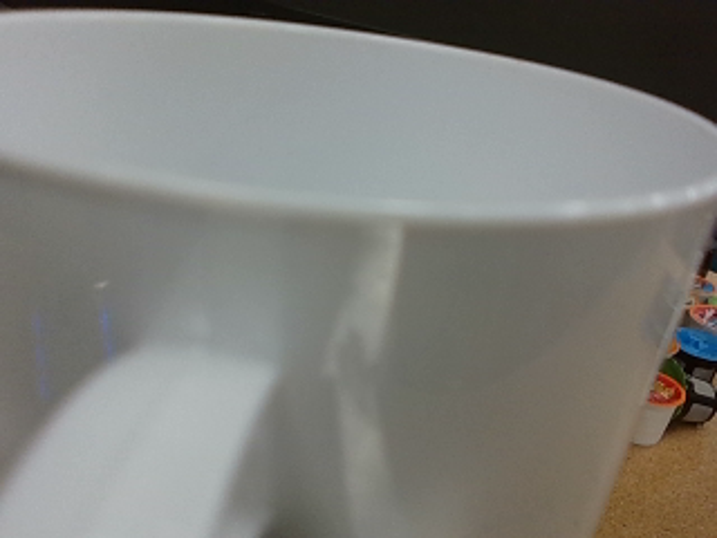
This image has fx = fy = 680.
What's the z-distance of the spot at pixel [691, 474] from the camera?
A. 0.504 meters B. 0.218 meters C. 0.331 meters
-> A
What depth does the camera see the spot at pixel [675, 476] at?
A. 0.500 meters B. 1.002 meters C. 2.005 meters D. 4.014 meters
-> A
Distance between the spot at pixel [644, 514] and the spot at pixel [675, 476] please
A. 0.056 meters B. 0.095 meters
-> A
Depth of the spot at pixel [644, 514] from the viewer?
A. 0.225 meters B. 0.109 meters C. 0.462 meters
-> C
